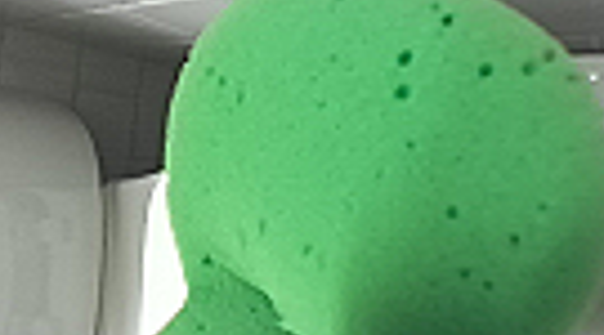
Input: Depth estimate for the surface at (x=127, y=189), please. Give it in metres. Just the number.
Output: 0.349
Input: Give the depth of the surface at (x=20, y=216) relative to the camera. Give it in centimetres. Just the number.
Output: 30.3
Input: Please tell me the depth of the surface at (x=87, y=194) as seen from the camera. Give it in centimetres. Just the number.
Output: 34.1
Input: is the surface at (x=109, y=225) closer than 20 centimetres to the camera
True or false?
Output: false
